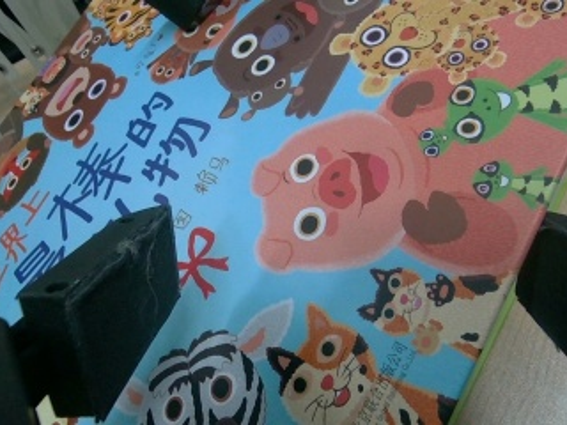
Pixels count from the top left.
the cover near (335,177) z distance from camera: 0.10 meters
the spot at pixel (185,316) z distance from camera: 0.10 meters
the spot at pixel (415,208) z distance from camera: 0.08 meters
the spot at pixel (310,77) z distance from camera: 0.12 meters
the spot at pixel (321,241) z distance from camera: 0.09 meters
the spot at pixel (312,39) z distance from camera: 0.13 meters
